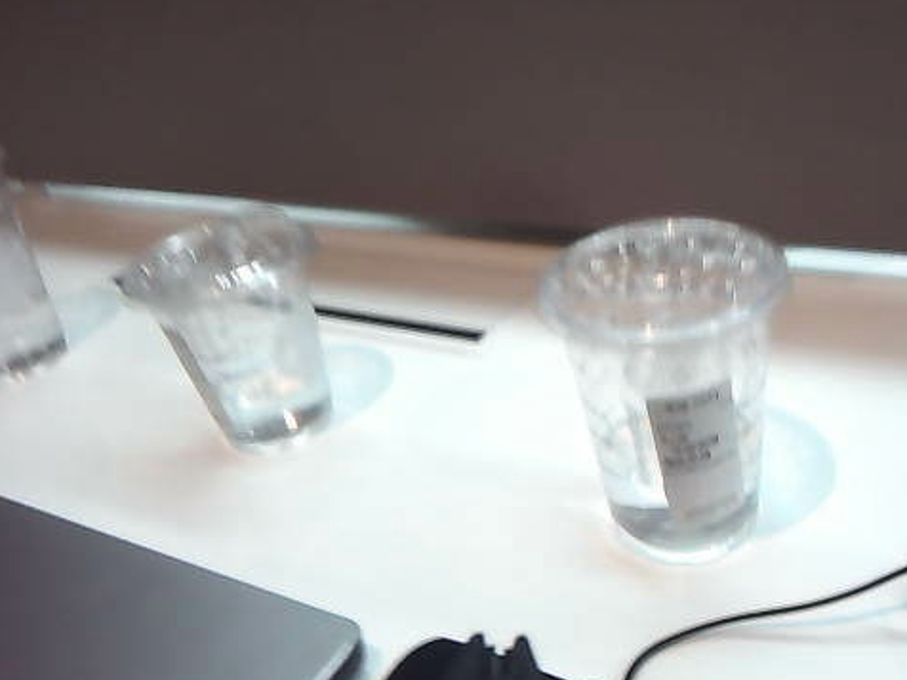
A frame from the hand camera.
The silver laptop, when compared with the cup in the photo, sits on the left.
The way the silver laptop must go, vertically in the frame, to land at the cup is up.
